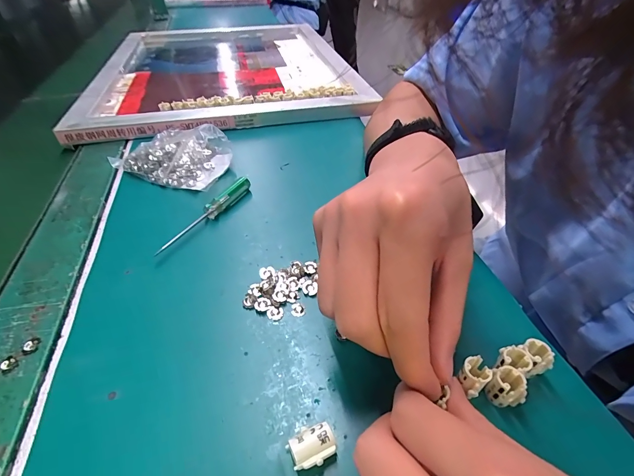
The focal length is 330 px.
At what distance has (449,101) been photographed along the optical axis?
328 millimetres

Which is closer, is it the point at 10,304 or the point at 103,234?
the point at 10,304

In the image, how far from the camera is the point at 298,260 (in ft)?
0.866

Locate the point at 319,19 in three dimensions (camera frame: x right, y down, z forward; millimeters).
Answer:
(10, -1019, 1524)

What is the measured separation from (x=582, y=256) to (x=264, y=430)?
26.1cm

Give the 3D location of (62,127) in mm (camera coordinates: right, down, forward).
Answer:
(-295, -128, 378)

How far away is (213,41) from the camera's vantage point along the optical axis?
729 millimetres

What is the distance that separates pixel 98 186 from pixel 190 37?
1.783ft

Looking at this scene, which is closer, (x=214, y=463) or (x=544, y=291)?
(x=214, y=463)

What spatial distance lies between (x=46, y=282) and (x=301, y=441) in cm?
22.1

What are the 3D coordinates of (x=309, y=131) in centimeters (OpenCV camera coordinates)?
(-1.0, -14.5, 44.4)

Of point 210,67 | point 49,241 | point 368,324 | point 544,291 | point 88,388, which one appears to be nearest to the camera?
point 368,324

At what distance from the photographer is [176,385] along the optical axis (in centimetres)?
19.2

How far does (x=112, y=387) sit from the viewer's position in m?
0.190

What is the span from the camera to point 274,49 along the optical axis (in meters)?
0.691

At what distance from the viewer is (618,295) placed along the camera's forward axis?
22.9cm

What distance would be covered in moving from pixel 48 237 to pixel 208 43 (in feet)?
2.024

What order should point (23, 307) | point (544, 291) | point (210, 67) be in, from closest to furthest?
point (23, 307), point (544, 291), point (210, 67)

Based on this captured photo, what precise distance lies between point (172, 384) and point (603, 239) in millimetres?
305

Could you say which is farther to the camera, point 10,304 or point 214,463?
point 10,304

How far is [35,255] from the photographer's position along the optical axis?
26.3 cm

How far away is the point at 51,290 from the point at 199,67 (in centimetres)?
50.3

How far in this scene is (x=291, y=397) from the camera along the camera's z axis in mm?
188
